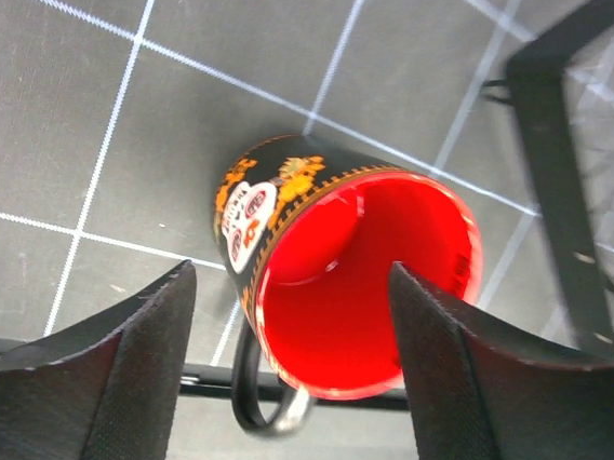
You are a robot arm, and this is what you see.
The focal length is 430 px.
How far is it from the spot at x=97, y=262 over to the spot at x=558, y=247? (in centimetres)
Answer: 32.8 cm
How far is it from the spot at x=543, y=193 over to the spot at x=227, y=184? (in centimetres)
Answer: 22.7 cm
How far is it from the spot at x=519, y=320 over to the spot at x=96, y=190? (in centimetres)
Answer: 37.1 cm
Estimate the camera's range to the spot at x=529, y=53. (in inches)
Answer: 10.1 in
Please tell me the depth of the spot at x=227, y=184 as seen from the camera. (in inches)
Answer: 9.2 in
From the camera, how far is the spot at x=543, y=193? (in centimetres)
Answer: 30.7 cm
